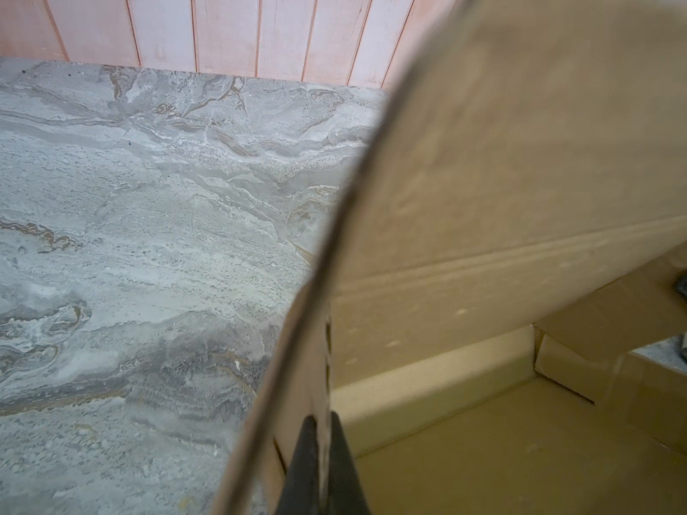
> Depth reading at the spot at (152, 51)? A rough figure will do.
33 centimetres
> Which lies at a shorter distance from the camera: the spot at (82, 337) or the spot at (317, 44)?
The spot at (82, 337)
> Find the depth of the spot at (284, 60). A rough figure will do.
40 centimetres
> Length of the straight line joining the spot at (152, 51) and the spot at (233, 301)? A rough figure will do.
31 centimetres
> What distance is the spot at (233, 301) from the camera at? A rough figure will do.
24 centimetres
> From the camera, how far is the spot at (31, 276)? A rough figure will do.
19 centimetres
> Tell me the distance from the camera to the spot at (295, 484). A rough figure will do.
6 centimetres
